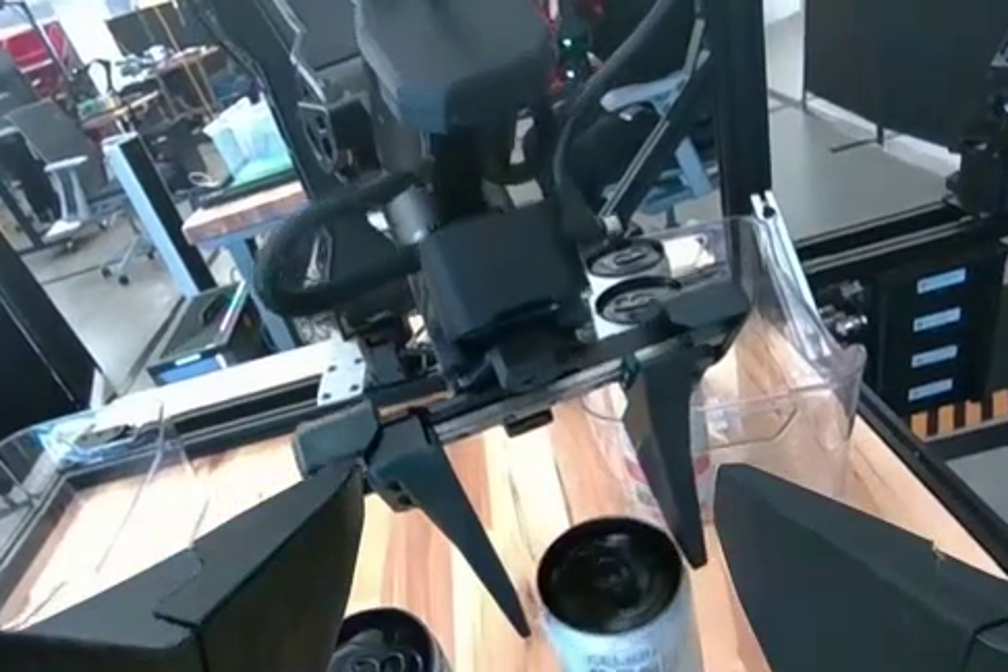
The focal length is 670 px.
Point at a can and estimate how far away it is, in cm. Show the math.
Position in the image: (614, 581)
Edge pixels: (554, 649), (695, 625)
Size in the image = √((695 - 554)² + (649 - 625)²) = 143 px
True size ≈ 5.2 cm
Depth = focal length × true size / size in the image = 670 × 5.2 / 143 = 24.4 cm
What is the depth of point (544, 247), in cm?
21.9
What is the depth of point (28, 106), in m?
4.010
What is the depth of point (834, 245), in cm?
67.4
